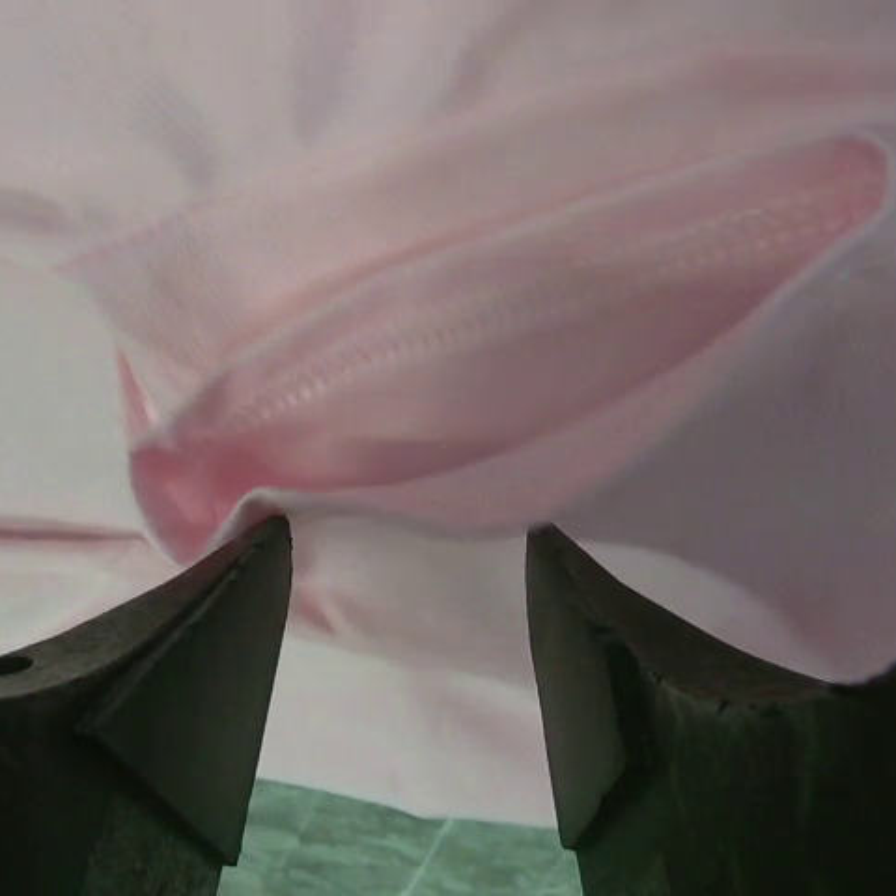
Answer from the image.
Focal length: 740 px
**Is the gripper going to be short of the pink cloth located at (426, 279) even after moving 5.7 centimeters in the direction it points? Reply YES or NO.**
NO.

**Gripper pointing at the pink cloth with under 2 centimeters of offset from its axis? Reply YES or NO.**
NO.

